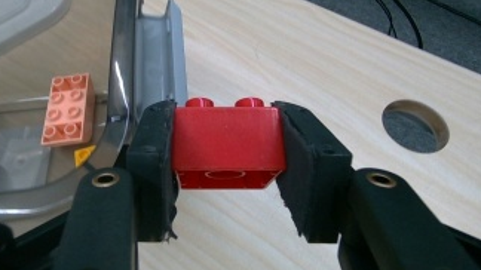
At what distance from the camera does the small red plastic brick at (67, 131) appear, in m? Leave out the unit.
0.245
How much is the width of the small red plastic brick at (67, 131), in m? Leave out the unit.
0.034
